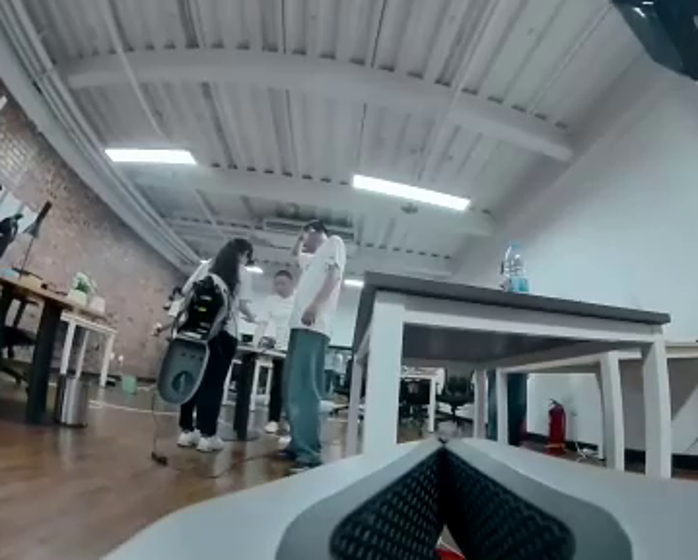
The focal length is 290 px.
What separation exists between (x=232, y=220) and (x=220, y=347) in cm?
362.1

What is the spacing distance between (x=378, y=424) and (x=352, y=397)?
3.702ft

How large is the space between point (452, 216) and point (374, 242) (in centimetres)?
173.1

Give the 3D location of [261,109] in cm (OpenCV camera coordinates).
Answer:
(-99.7, -175.9, 298.3)

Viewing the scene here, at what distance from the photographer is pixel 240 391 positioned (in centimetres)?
272.1

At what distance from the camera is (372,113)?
280.8 centimetres

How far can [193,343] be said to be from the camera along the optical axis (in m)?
1.991

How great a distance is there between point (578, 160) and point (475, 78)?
1.262m

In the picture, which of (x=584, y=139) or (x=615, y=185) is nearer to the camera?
(x=615, y=185)

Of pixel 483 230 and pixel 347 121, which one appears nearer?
pixel 347 121

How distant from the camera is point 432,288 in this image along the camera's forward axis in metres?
0.511

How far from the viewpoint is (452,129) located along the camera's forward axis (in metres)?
2.749

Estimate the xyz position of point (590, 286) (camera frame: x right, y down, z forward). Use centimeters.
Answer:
(205.3, 4.4, 196.1)

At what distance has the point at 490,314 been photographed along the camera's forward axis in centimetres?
51.1

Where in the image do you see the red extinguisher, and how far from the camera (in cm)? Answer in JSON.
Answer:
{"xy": [557, 426], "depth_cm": 195.3}

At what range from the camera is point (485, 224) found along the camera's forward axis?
3934 mm

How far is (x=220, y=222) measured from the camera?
17.041 ft

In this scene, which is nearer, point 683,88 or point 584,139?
point 683,88
